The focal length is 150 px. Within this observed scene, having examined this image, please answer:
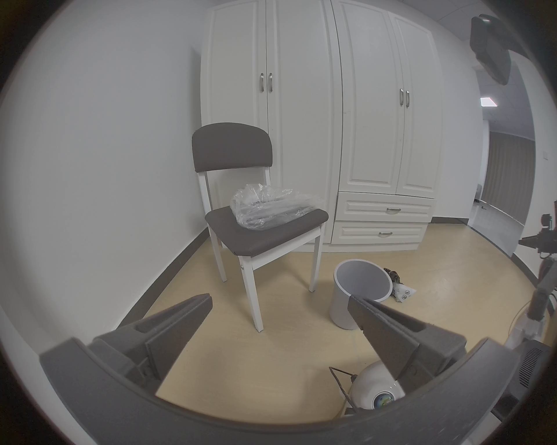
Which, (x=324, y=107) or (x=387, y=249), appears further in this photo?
(x=387, y=249)

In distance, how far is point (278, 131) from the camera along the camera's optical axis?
726mm

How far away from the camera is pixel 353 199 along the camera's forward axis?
2.748 feet

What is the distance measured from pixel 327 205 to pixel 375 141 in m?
0.479

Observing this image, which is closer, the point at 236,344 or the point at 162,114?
the point at 236,344

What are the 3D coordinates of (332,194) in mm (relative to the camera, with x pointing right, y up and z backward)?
(317, 169, -851)

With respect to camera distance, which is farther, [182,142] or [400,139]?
[182,142]

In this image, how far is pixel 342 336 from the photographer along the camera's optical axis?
1.640ft

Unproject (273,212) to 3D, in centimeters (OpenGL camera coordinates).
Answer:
(-1.5, 3.1, -44.2)

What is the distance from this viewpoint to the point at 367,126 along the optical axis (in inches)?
25.96

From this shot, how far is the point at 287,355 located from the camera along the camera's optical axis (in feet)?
1.485

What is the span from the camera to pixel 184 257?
0.946 meters

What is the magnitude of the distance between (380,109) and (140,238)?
4.757ft

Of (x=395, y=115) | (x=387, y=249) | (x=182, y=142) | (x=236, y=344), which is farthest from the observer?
(x=387, y=249)

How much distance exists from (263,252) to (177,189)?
85.2cm

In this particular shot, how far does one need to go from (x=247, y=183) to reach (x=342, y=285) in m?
0.749

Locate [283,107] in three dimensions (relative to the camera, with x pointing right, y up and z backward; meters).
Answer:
(0.030, 0.607, -0.666)

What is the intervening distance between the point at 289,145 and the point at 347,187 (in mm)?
407

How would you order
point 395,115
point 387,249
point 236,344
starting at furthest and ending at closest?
point 387,249
point 395,115
point 236,344

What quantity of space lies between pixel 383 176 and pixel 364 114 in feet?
1.229

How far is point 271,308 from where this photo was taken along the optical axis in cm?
65.3

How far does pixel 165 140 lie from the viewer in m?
0.714

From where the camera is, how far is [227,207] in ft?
2.101
